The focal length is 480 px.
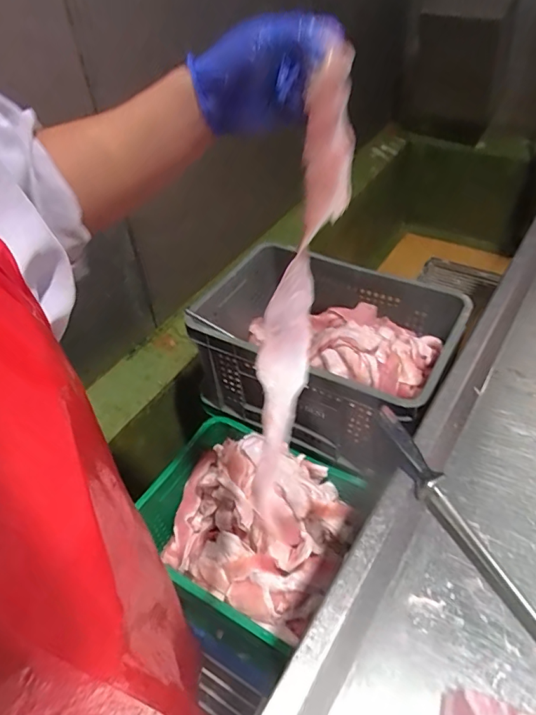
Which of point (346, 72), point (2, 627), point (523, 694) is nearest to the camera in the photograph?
point (2, 627)

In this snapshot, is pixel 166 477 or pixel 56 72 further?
pixel 166 477

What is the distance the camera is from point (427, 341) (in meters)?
1.085

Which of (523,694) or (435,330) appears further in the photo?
(435,330)

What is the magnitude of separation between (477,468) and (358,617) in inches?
10.42

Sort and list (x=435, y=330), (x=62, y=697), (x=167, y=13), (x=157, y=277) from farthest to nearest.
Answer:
1. (x=157, y=277)
2. (x=435, y=330)
3. (x=167, y=13)
4. (x=62, y=697)

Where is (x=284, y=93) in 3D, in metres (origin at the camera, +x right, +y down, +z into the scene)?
(0.014, -0.225, 0.409)

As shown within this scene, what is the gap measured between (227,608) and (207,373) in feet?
1.567

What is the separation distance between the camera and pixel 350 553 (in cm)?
54.3

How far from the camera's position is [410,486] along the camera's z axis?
23.60 inches

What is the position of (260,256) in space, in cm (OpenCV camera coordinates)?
(-1.8, -25.6, 120.8)

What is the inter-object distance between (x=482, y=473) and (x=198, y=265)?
39.05 inches

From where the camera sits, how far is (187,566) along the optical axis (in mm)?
1035

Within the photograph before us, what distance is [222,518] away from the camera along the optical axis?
1.033 meters

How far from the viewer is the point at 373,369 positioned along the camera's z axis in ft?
3.222

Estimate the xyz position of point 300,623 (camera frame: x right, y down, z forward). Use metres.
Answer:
(0.062, 0.517, 0.931)

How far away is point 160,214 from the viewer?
1.417 meters

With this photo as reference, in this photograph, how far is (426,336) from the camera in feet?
3.563

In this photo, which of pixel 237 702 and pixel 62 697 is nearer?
pixel 62 697

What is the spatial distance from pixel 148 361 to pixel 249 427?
351mm

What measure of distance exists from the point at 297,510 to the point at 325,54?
80.7 cm

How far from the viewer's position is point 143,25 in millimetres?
850

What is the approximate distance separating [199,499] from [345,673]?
0.675m
